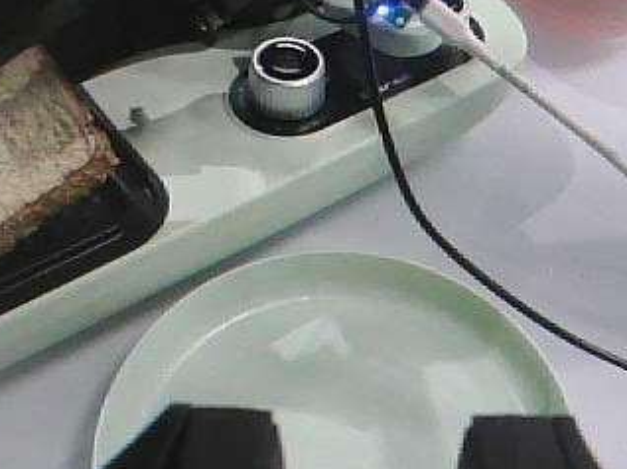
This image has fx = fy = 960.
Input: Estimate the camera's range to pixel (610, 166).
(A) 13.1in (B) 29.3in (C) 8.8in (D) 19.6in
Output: (D)
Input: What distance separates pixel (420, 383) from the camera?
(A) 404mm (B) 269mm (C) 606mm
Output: (A)
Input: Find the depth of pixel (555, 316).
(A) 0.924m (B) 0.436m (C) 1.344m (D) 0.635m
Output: (B)
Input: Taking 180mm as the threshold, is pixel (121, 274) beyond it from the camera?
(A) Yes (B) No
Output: (A)
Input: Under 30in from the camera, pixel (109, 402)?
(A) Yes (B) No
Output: (A)
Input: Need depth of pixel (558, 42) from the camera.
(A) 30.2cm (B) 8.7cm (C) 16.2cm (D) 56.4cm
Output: (D)
